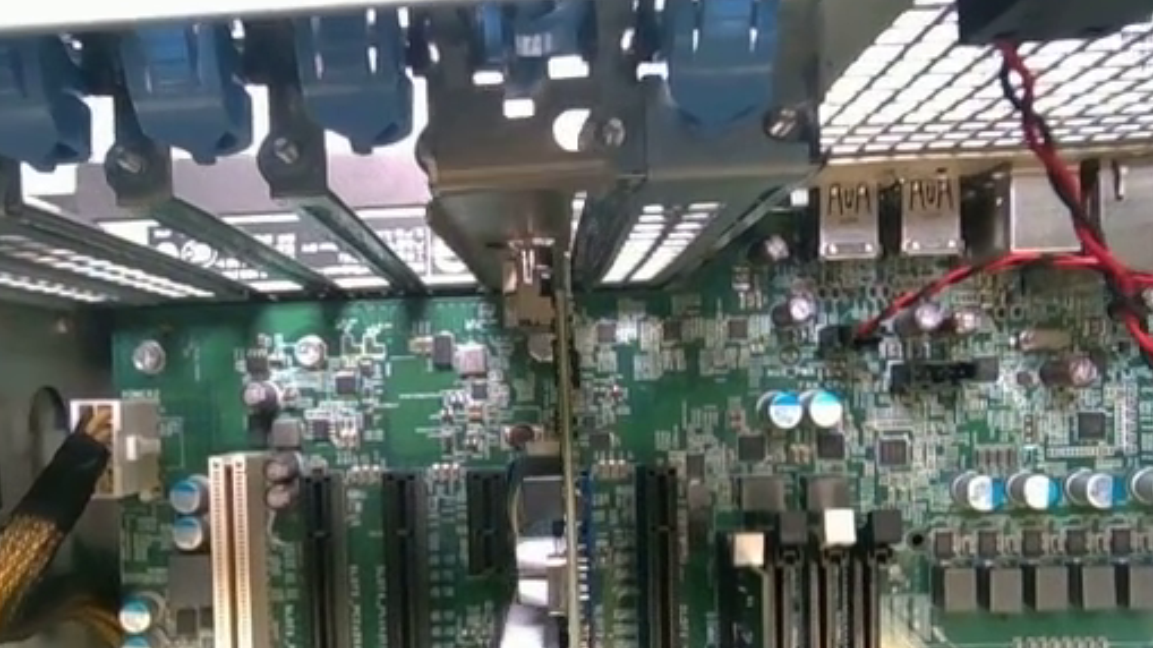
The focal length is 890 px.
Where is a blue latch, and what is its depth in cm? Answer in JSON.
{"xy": [184, 66], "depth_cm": 9.8}
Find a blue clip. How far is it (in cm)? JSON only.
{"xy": [19, 89], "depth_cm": 10.0}
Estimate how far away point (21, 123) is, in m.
0.103
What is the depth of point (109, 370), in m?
0.232
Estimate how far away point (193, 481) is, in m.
0.221
